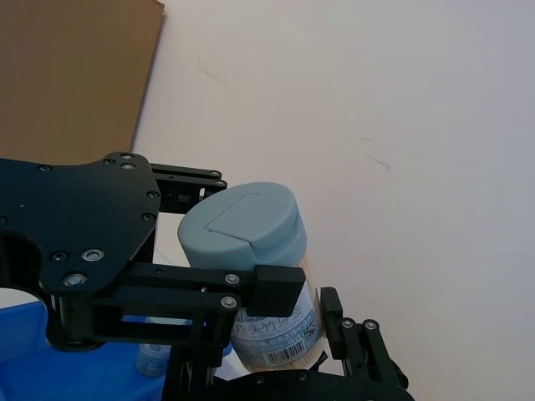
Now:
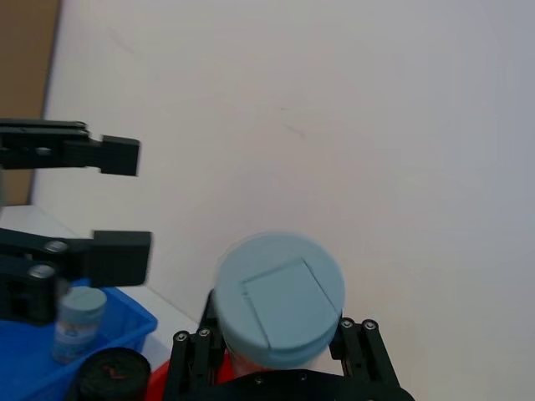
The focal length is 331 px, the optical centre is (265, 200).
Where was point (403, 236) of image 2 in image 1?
[501, 283]
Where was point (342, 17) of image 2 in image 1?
[436, 48]
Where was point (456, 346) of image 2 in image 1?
out of view
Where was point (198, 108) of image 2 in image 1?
[279, 136]
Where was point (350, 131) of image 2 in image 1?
[441, 166]
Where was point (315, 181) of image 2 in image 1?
[399, 216]
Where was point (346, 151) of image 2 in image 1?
[435, 187]
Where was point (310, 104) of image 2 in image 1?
[397, 137]
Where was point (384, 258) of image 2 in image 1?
[477, 305]
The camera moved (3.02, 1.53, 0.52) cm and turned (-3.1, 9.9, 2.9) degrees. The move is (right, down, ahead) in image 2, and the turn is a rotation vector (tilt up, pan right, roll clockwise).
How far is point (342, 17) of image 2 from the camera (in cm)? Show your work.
Same point in image 1: (436, 48)
Lens distortion: small
With the camera's turn undone = (436, 48) rotated by (3.1, -9.9, -2.9) degrees = (365, 30)
Disparity in x = 365 - 342 = 23 px
Pixels from centre = 365 - 265 = 100 px
Depth = (focal length * move right - pixels from centre * move ahead) / disparity = (331 * 3.02 - 100 * 0.52) / 23 = (999.62 - 52) / 23 = 947.62 / 23 = 41.2 cm
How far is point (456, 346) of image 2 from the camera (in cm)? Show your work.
Same point in image 1: out of view, so can't triangulate
Depth: about 37.1 cm
